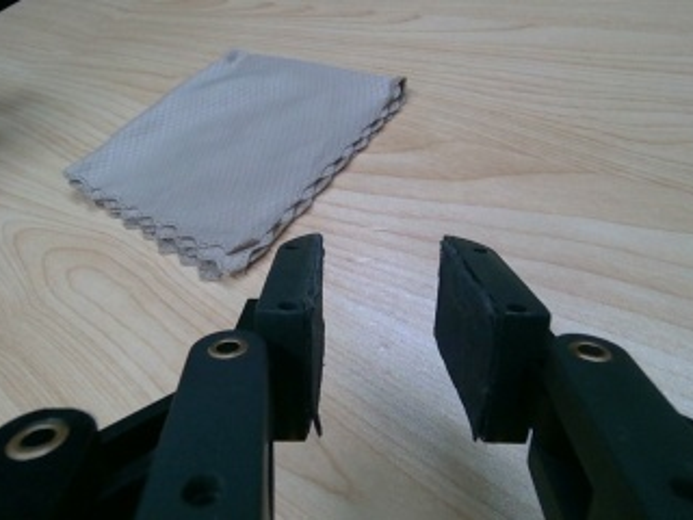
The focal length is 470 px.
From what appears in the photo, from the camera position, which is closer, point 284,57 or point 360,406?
point 360,406

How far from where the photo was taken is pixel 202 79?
0.857 feet

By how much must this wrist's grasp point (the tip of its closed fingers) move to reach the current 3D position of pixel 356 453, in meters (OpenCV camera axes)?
(-0.006, 0.045, 0.012)

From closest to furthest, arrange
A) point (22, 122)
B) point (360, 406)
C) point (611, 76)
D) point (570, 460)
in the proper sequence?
point (570, 460) < point (360, 406) < point (611, 76) < point (22, 122)

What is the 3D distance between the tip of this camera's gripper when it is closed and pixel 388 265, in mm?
50

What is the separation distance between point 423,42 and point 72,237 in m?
0.20

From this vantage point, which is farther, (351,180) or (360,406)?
(351,180)

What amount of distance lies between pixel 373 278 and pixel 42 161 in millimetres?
218

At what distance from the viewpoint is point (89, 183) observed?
0.22 meters

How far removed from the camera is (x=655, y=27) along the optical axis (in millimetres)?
215

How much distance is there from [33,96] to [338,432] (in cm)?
33.1

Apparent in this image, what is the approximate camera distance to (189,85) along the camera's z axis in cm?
25.8

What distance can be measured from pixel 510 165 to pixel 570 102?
45 mm

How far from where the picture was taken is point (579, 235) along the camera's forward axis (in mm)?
152

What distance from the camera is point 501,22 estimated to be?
0.25 metres

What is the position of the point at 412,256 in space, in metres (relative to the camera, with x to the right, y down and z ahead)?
(0.023, -0.001, 0.162)

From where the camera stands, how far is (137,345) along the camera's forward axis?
0.16 m

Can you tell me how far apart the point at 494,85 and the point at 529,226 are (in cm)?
8.6

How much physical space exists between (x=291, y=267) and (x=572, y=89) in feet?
0.56

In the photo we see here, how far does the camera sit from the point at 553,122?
0.19 metres

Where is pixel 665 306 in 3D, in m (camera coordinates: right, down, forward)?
(0.089, 0.013, 0.131)

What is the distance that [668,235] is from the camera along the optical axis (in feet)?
0.48

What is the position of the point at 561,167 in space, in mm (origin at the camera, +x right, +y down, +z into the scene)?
(79, -34, 172)

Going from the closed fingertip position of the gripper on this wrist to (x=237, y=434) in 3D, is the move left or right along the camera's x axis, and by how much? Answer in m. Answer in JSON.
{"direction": "left", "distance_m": 0.021}

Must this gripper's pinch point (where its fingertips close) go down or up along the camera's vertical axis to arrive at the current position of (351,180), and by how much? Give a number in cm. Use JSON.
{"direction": "up", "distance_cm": 3.9}

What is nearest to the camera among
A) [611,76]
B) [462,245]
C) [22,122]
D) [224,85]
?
[462,245]

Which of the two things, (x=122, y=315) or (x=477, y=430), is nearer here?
(x=477, y=430)
